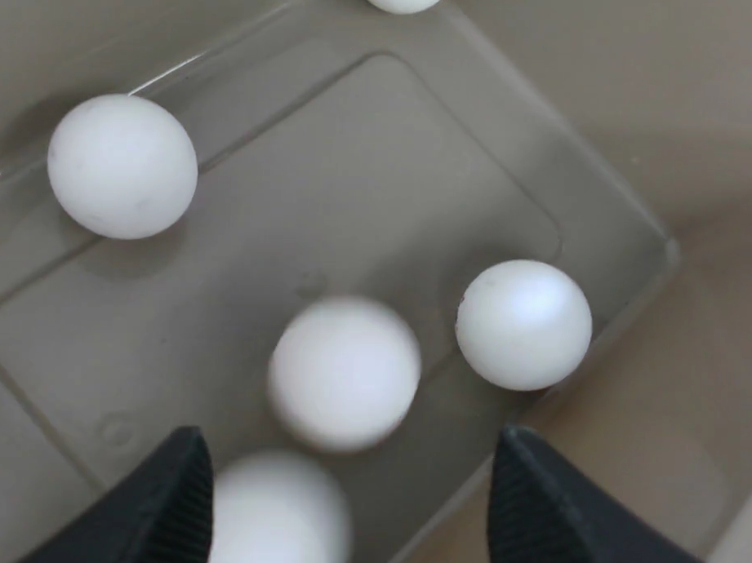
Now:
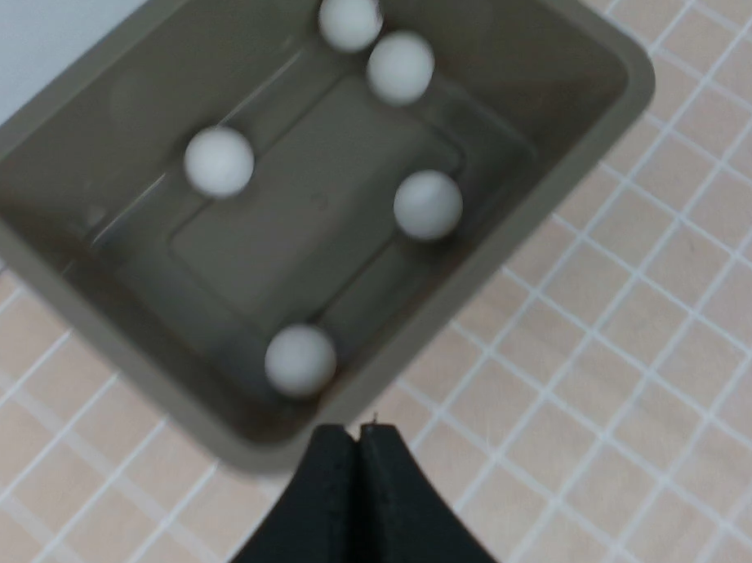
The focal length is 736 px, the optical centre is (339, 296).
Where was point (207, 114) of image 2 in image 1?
[110, 66]
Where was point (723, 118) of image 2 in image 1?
out of view
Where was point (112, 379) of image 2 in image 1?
out of view
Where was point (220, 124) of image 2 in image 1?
[132, 94]
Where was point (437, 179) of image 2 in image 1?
[557, 284]
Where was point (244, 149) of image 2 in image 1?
[181, 147]
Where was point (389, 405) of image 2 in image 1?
out of view
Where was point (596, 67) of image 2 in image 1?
out of view
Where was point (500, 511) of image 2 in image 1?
out of view
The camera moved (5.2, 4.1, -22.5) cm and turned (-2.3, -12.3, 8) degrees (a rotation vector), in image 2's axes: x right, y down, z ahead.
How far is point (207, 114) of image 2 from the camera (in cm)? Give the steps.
Same point in image 1: (110, 66)
Lens distortion: small
Corrected for the turn = (110, 66) rotated by (2.3, 12.3, -8) degrees = (242, 67)
Disparity in y = 67 − 114 = -47 px
Pixels from centre = 67 − 296 = -229 px
Depth = (focal length × move down − pixels from centre × move ahead) / disparity = (736 × 4.1 − (-229) × (-22.5)) / (-47) = (3017.6 − 5152.5) / (-47) = -2134.9 / (-47) = 45.4 cm
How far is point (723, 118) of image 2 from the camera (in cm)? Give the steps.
Same point in image 1: out of view, so can't triangulate
Estimated depth ≈ 47.4 cm
